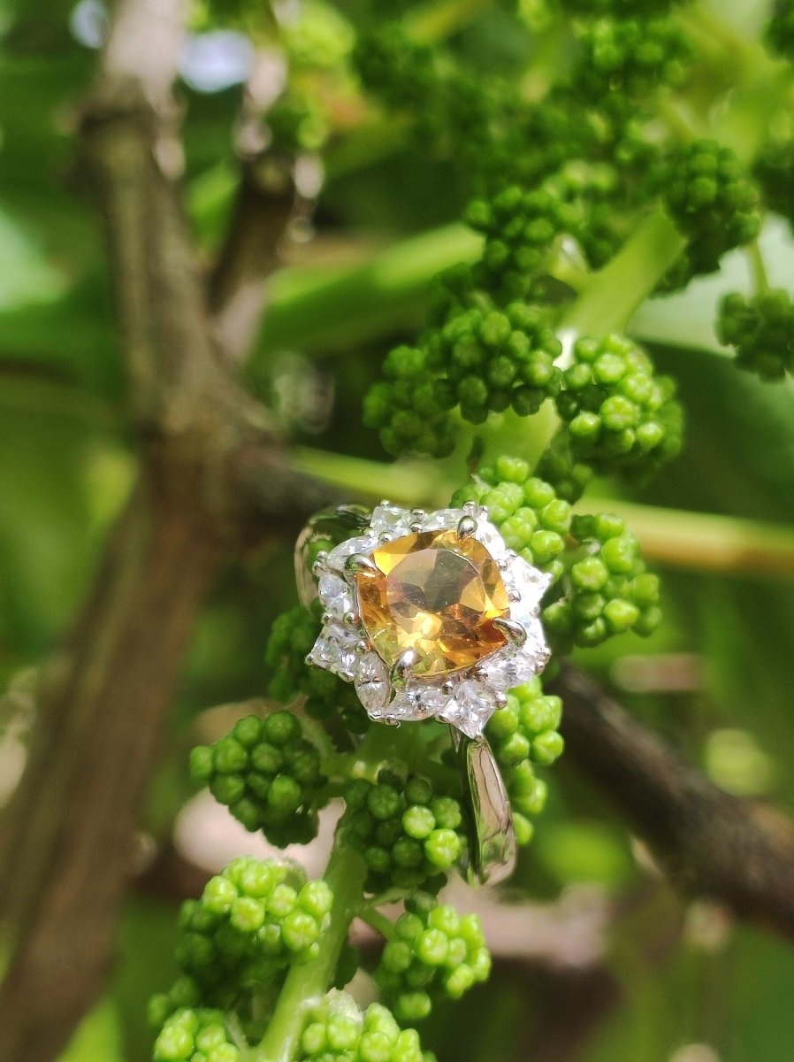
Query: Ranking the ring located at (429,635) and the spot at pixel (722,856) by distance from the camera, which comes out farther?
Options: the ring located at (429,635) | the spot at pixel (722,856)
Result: the spot at pixel (722,856)
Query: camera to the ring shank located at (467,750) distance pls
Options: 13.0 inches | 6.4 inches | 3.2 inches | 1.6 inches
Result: 3.2 inches
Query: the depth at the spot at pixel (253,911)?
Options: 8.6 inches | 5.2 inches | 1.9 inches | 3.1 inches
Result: 3.1 inches
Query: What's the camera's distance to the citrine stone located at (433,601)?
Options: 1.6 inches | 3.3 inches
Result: 3.3 inches
